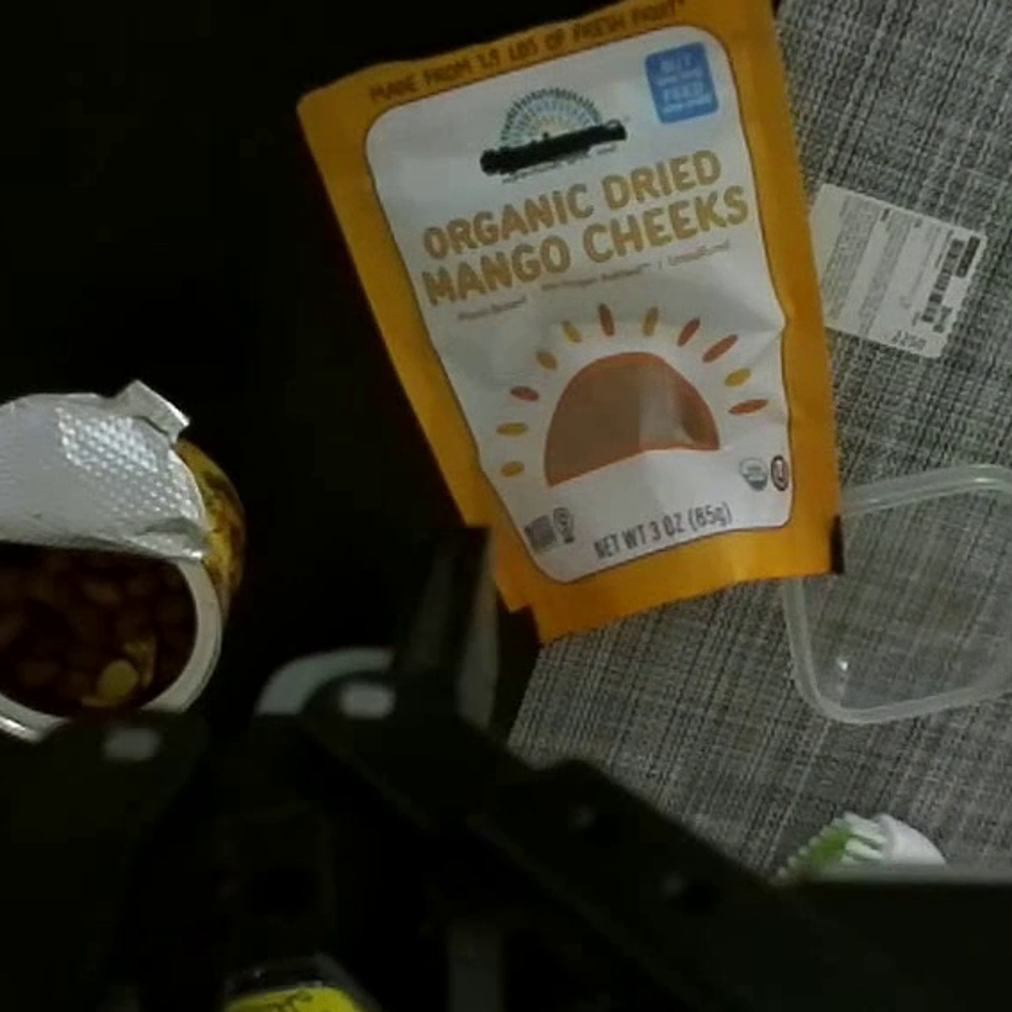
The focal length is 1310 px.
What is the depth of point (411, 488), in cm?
44.4
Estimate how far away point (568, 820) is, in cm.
9.1
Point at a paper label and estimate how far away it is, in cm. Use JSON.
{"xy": [895, 256], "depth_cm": 43.0}
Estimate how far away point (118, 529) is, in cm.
36.2
